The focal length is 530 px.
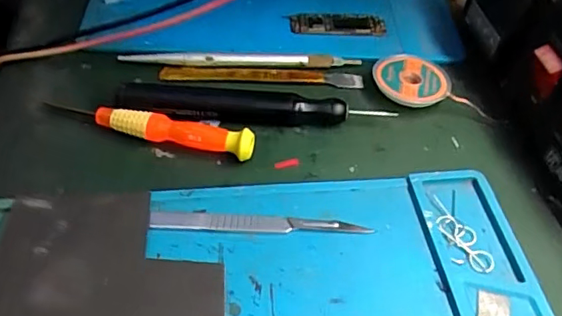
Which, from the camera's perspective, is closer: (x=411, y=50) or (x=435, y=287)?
(x=435, y=287)

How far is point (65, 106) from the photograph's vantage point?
284mm

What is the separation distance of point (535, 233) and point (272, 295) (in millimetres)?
138

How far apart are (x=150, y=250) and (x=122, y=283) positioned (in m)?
0.02

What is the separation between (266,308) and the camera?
0.22 metres

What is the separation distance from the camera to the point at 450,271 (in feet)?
0.76

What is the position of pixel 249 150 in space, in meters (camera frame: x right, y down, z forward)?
(-0.016, -0.004, 0.266)

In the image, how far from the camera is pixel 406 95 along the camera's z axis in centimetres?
29.3

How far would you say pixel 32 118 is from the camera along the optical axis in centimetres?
28.2

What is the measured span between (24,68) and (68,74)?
2.4 cm

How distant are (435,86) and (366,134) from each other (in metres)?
0.06

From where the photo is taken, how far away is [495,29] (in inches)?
11.60

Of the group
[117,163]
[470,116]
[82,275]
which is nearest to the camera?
[82,275]

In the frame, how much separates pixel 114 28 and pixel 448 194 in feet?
0.67

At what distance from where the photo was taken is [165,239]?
0.24 metres

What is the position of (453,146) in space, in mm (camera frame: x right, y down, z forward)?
(95, -7, 288)

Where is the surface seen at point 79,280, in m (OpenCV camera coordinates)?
(-0.082, 0.050, 0.215)

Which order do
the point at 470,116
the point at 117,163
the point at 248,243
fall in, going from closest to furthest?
the point at 248,243 → the point at 117,163 → the point at 470,116

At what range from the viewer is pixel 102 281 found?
21.7cm

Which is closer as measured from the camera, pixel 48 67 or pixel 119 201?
pixel 119 201

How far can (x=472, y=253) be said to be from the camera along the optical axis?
9.50 inches

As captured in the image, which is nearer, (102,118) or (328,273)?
(328,273)

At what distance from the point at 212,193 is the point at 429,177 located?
4.35 inches
